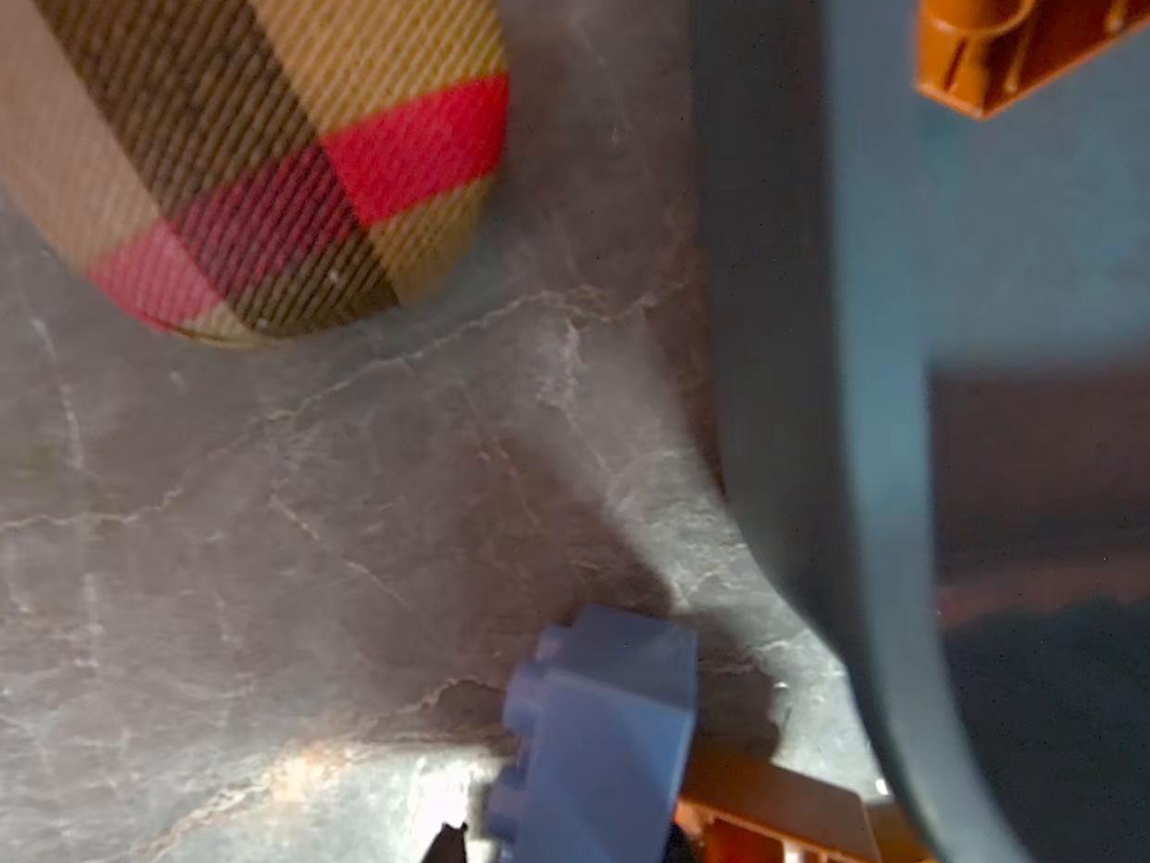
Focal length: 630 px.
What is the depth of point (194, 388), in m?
0.10
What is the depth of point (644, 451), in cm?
10.7
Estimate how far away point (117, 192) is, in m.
0.07
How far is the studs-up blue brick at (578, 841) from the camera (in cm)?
8.6
